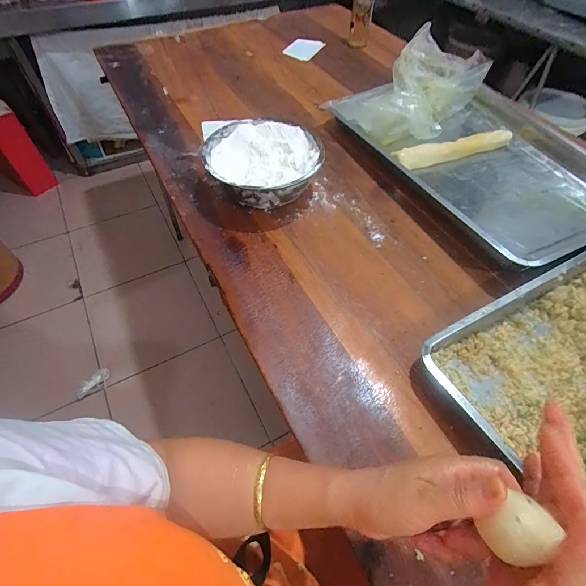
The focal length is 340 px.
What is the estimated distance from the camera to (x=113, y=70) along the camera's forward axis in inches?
40.86

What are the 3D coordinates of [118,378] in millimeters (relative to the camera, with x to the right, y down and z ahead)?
(-583, 284, 1132)

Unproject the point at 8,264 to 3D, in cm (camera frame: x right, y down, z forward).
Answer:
(-104.1, -10.5, 124.2)

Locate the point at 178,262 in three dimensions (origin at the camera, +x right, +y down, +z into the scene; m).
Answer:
(-0.494, -0.131, 1.469)

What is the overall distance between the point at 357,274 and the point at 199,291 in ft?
3.103

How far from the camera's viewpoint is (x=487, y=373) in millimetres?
467

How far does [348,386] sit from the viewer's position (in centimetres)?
46.3

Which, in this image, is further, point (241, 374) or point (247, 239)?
point (241, 374)

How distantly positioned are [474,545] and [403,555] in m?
0.149

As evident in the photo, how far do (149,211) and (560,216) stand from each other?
1.574 m

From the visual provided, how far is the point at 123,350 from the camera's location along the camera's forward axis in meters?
1.206

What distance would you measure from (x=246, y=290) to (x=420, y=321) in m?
0.278

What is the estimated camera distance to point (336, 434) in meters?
0.426

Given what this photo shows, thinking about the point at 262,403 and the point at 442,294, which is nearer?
the point at 442,294

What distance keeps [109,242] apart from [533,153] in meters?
1.537

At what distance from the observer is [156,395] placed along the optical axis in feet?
3.714

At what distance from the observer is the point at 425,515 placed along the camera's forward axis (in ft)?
0.799

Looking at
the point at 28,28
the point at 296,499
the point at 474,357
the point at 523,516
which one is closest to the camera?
the point at 523,516

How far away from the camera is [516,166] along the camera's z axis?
742mm

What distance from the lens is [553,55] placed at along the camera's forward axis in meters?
1.289

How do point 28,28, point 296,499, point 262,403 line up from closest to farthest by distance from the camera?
1. point 296,499
2. point 262,403
3. point 28,28

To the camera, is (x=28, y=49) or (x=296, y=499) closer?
(x=296, y=499)

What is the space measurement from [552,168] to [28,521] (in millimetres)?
974
